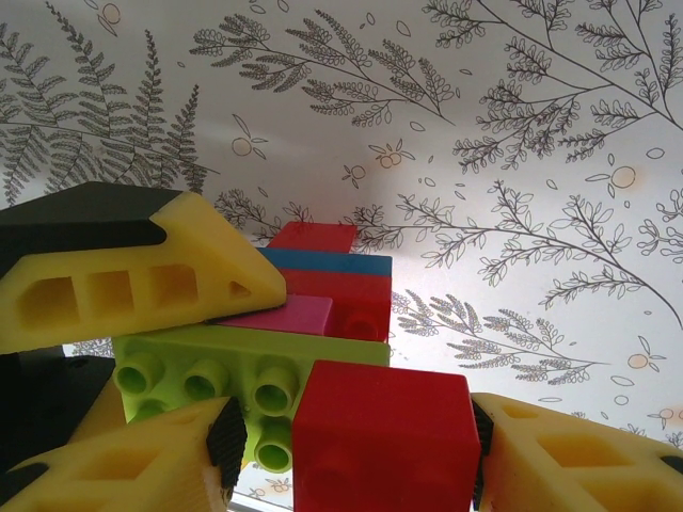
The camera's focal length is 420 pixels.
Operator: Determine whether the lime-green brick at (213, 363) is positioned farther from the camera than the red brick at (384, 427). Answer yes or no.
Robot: yes
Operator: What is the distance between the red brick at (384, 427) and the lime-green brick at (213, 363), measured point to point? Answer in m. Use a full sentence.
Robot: The vector from the red brick at (384, 427) to the lime-green brick at (213, 363) has a length of 0.042 metres.
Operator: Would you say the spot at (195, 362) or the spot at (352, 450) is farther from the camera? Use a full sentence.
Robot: Between the spot at (195, 362) and the spot at (352, 450), the object deeper in the scene is the spot at (195, 362).
